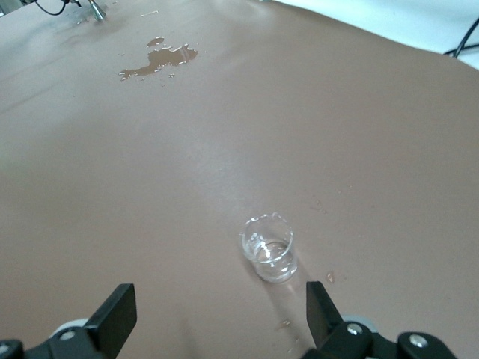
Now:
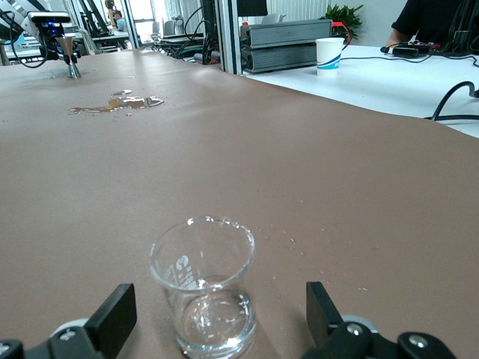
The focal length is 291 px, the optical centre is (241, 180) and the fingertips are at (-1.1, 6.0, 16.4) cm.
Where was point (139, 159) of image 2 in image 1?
[197, 132]
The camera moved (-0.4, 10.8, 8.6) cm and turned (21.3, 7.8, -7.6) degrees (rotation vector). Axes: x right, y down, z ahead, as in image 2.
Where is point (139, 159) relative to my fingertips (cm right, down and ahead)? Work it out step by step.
Same point in image 1: (197, 132)
Lens distortion: small
Without the rotation = (197, 132) rotated by (-21.3, -7.8, 7.6) degrees = (154, 233)
Disparity in y = 233 − 159 = 74 px
Pixels from centre = 233 − 180 = 53 px
Depth = (focal length × move down − pixels from centre × move ahead) ÷ disparity = (291 × 10.8 − 53 × 8.6) ÷ 74 = (3142.8 − 455.8) ÷ 74 = 2687 ÷ 74 = 36.3 cm
Right of the camera = (x − centre x) × depth ÷ focal length = (139 − 241) × 36.3 ÷ 291 = -12.7 cm
Down from the camera = (y − centre y) × depth ÷ focal length = (159 − 180) × 36.3 ÷ 291 = -2.6 cm
Offset = (right, down, depth) − fingertips = (-12.7, -2.6, 36.3) − (-1.1, 6.0, 16.4) = (-11.6, -8.6, 19.9) cm
Between the fingers? no
